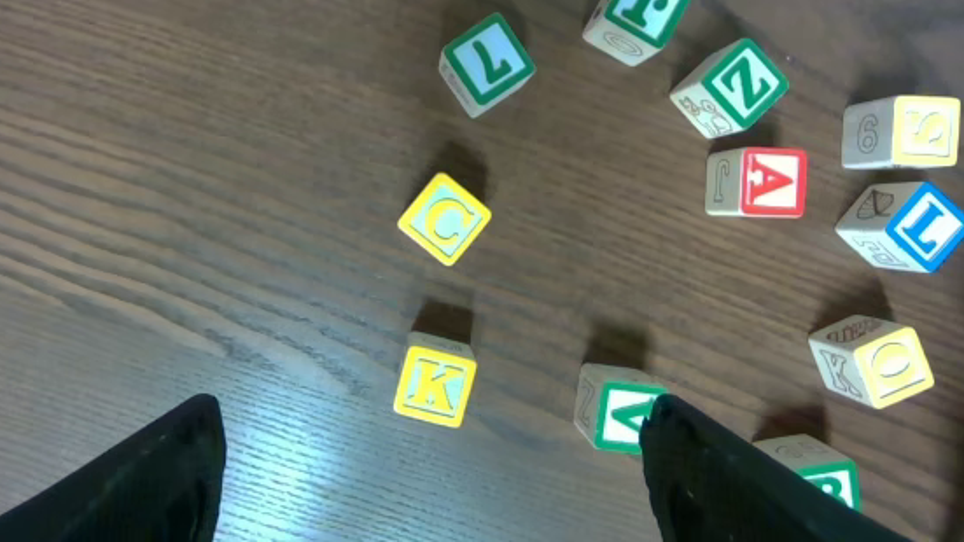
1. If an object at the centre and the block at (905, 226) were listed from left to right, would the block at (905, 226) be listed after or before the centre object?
After
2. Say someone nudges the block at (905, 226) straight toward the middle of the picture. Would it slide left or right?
Left
